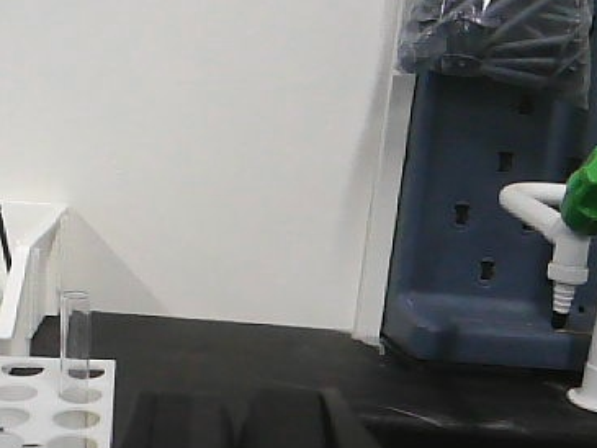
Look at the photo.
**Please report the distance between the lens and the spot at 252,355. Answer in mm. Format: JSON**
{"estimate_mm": 785}

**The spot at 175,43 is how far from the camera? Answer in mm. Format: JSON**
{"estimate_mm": 811}

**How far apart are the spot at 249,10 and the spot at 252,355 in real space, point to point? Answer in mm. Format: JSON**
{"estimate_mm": 344}

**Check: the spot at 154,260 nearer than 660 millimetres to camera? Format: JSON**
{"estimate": false}

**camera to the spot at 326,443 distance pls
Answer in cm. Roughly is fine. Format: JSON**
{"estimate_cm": 10}

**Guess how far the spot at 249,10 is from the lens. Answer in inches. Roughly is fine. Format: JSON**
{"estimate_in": 32}

